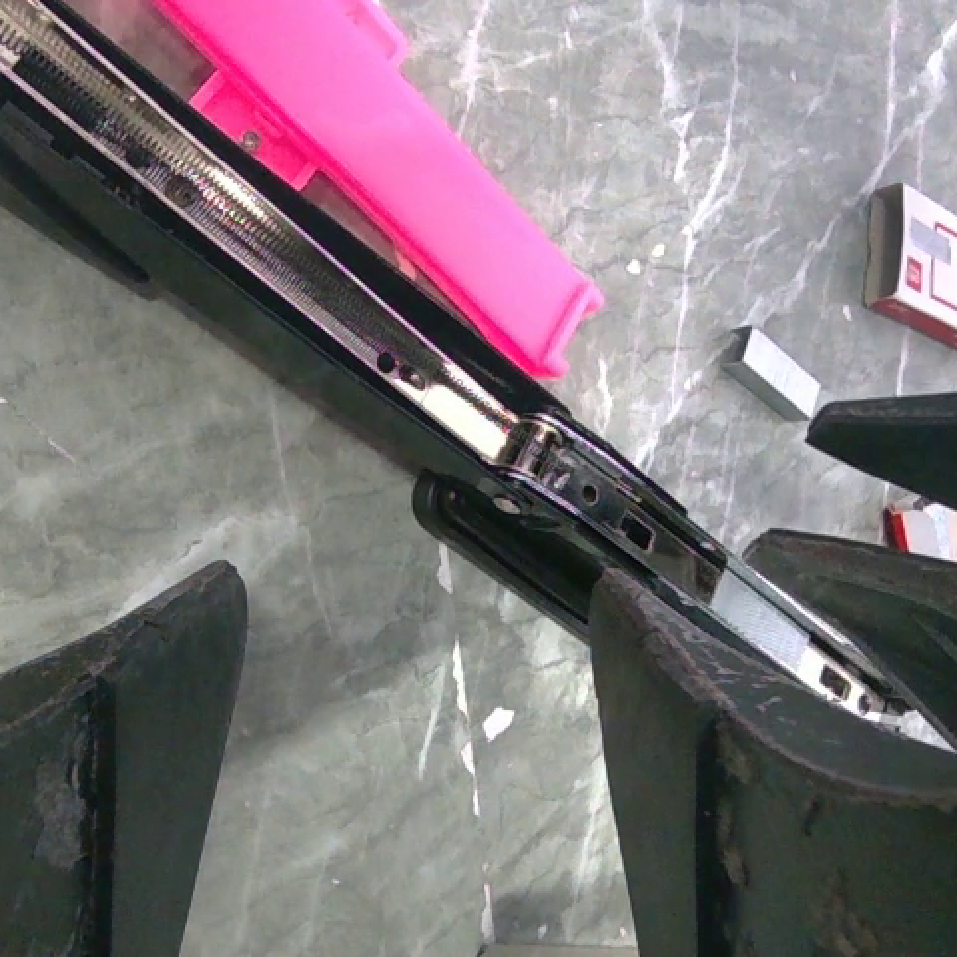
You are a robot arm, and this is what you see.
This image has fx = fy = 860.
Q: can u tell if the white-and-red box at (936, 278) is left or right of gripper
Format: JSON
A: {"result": "right"}
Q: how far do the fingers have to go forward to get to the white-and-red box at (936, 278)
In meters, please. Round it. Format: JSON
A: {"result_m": 0.15}
